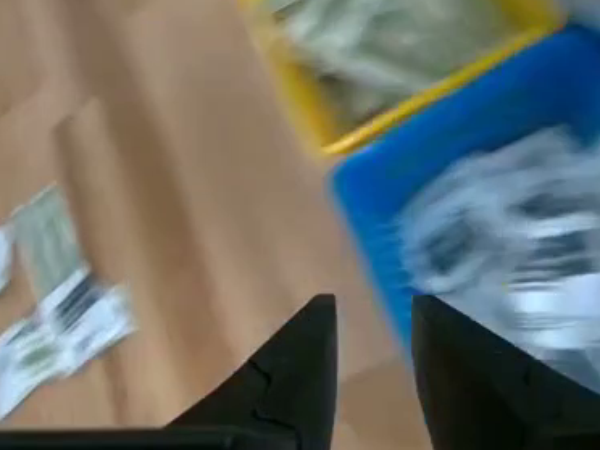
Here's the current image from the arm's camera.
- Which one is more in the foreground, the spot at pixel [470, 449] or the spot at pixel [26, 250]?
- The spot at pixel [470, 449]
- What's the distance to the spot at pixel [231, 154] from the camera position?
- 32.3 centimetres
- Can you estimate how far the spot at pixel [231, 154] is from the spot at pixel [221, 71]?
- 6.0 centimetres
- How far is the spot at pixel [352, 445] beyond the spot at pixel [478, 281] as seen from the camera?
- 4.1 centimetres
- Along the viewing direction, how far away is the spot at pixel [221, 71]?
- 34.2 centimetres
- For this image, determine the depth of the spot at pixel [473, 171].
- 23.1 centimetres
